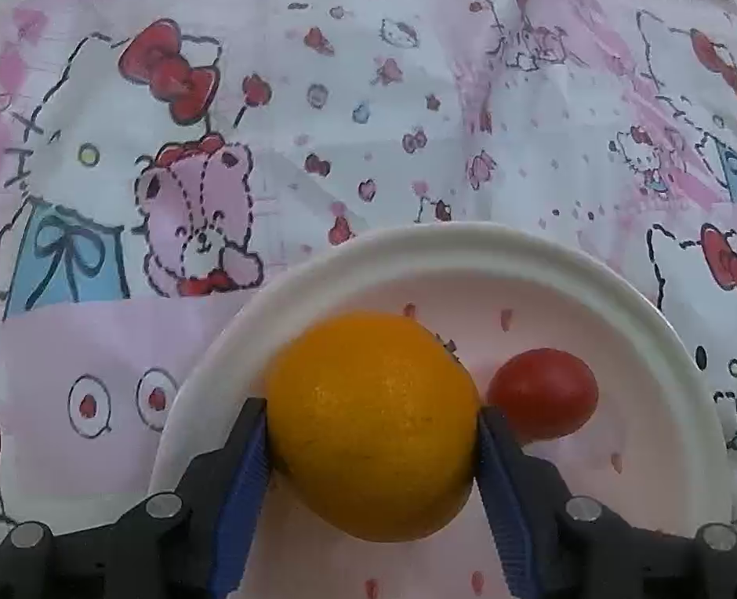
### Can you tell how far the white plate at 628,306 is from the camera in cm?
16.2 centimeters.

### Ranking the point at 727,349 and the red cherry tomato at 542,393 by distance from the camera, which comes out farther?
The point at 727,349.

### dist the white plate at 628,306 to the red cherry tomato at 542,393 in cm?
5.3 centimeters.

### Work out how far the point at 526,68 is from the camera's viewpoint. I need it in cm.
19.9 centimeters.

### When you look at this picture and think about how far things are from the camera, which would you say is nearer, the point at 633,102 or the point at 408,61?
The point at 408,61.

### What is the distance between the point at 487,330 and the point at 408,61, measured point to point in cm?
10.9 centimeters.

### between the point at 487,330 and the point at 630,135 which is further from camera
The point at 630,135.

### For this image, determine the depth of the point at 533,314. I need it in cm.
16.7 centimeters.

